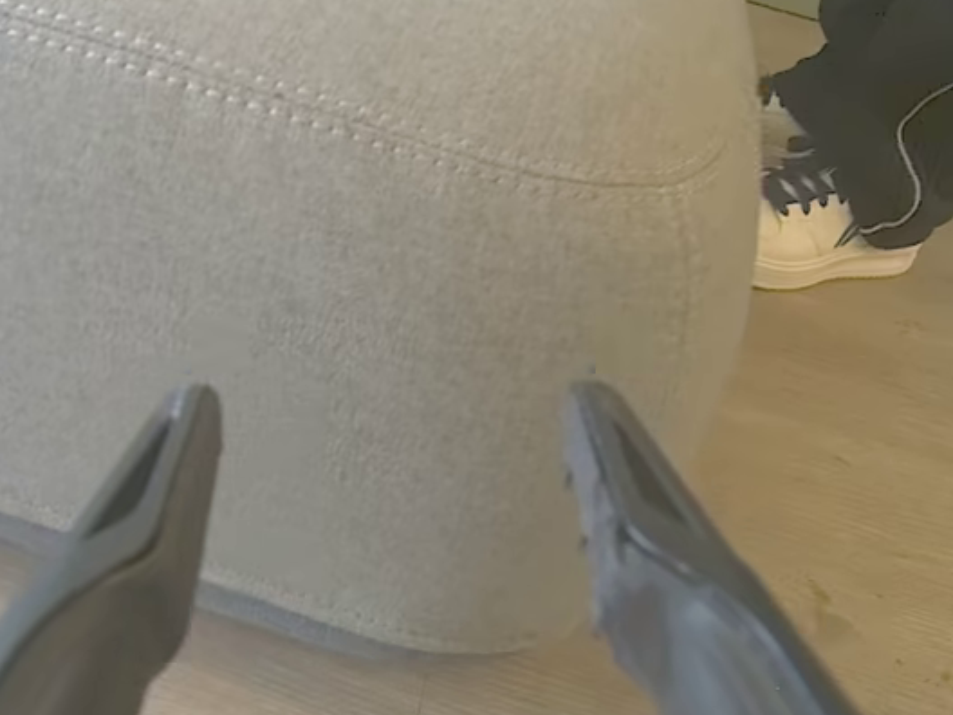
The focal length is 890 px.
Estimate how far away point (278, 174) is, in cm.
27.3
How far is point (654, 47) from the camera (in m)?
0.319
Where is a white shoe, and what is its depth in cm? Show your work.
Location: (811, 246)
Edges: (768, 289), (847, 207)
Span in the image = √((847 − 768)² + (289 − 207)²) = 114 px
Actual span ≈ 11.4 cm
Depth = focal length × actual span / span in the image = 890 × 11.4 / 114 = 89.0 cm
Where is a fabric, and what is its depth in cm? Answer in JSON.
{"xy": [49, 47], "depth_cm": 27.6}
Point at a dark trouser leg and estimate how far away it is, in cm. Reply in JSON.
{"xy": [906, 92], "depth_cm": 78.0}
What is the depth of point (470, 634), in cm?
38.3
